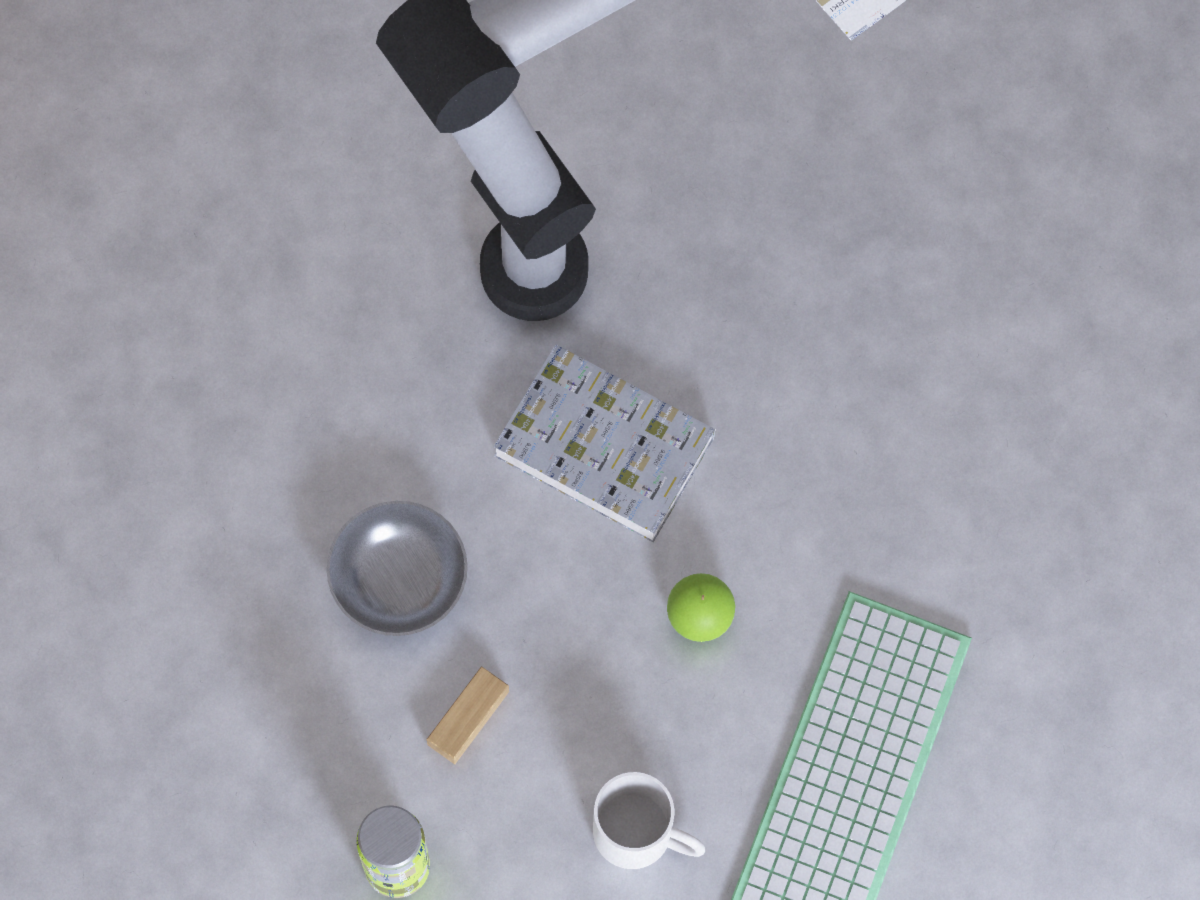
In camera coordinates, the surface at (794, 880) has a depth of 9.5 feet.
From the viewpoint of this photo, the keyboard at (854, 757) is 9.6 feet away.
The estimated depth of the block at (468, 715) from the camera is 9.6 feet.
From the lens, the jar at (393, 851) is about 9.1 feet away.
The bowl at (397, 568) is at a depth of 9.8 feet.
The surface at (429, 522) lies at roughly 9.8 feet from the camera.
